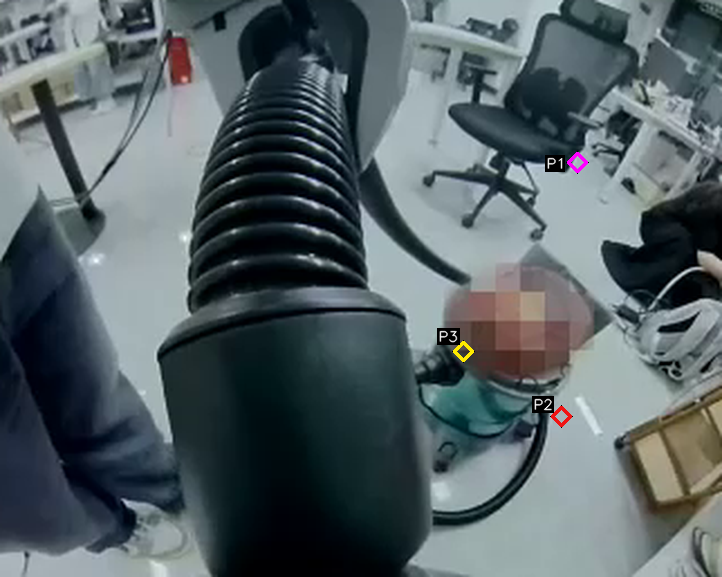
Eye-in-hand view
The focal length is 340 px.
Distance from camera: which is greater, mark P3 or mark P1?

mark P1

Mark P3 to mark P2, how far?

approx. 610 millimeters

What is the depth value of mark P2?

approx. 959 millimeters

